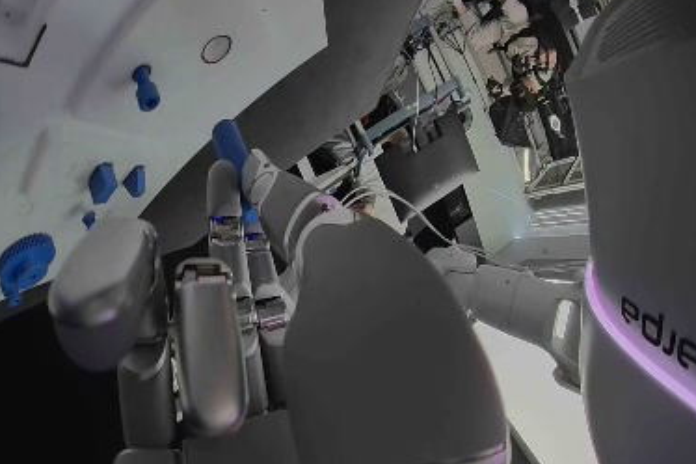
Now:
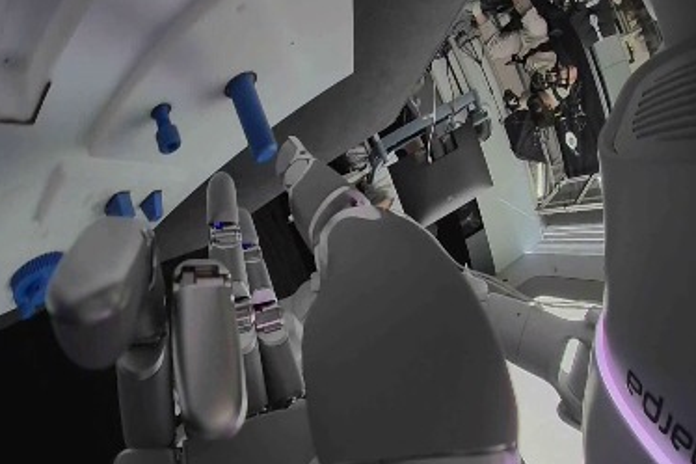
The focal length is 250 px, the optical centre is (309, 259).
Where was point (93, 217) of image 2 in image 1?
[78, 191]
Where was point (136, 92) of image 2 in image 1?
[120, 51]
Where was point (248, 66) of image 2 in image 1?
[223, 29]
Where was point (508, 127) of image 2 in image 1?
[493, 115]
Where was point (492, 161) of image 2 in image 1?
[477, 147]
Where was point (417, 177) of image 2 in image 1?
[403, 167]
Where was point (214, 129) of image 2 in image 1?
[194, 96]
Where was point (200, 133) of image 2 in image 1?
[179, 98]
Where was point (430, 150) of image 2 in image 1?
[415, 139]
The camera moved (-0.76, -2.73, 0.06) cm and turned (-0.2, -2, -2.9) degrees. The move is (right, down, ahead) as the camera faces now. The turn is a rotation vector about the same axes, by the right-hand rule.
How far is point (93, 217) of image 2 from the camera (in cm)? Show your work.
Match in image 1: (78, 191)
Lens distortion: too large to triangulate
Estimated depth ≈ 15.5 cm
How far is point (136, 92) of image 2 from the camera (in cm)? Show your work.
Match in image 1: (120, 51)
Lens distortion: too large to triangulate
Estimated depth ≈ 9.1 cm
